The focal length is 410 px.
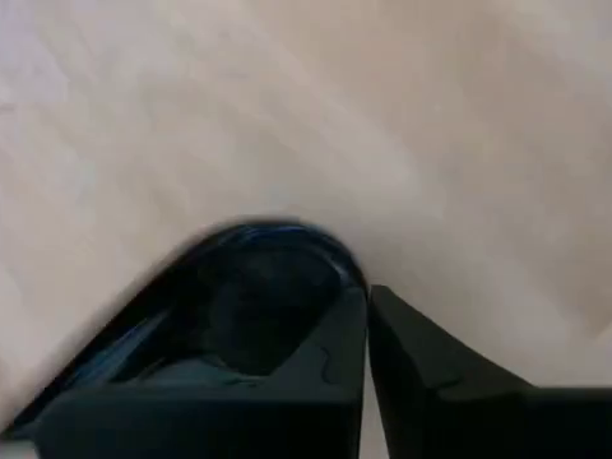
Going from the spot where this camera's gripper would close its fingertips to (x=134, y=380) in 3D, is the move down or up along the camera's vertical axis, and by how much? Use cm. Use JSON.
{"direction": "down", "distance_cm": 2.7}

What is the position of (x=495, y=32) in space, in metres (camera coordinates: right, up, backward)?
(0.054, 0.057, -0.116)

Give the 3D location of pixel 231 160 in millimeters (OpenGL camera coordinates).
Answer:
(-23, 22, -129)

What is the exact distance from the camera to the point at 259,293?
0.123m

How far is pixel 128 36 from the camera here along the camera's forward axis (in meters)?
0.142

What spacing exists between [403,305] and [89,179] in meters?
0.111

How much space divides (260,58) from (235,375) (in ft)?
0.321

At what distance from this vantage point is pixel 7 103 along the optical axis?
15.0cm

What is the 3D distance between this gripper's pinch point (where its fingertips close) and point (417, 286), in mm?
17

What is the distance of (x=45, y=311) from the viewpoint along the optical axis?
13.8 centimetres

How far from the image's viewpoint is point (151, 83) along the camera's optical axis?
0.453 ft

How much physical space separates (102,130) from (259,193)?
0.198ft

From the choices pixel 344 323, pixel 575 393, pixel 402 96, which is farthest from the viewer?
pixel 402 96

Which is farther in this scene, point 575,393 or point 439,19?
point 439,19

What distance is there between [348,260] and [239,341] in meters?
0.040

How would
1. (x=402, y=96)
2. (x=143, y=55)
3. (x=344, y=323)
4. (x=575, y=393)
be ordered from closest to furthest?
1. (x=575, y=393)
2. (x=344, y=323)
3. (x=402, y=96)
4. (x=143, y=55)

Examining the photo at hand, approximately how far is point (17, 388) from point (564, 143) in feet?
0.600

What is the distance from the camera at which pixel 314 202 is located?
122mm

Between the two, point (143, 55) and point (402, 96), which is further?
point (143, 55)

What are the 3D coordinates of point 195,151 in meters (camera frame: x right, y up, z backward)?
(-0.035, 0.025, -0.132)

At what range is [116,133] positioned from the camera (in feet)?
0.456

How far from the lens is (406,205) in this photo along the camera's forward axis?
4.57 inches

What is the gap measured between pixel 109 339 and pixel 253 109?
86 mm

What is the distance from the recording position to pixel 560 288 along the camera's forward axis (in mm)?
105

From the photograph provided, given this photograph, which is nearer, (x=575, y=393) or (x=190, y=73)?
(x=575, y=393)

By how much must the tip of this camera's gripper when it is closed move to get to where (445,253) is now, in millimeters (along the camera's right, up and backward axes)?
(24, 13, -4)

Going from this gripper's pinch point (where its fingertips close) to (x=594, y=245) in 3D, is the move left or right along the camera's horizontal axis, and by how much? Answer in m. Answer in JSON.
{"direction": "right", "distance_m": 0.061}
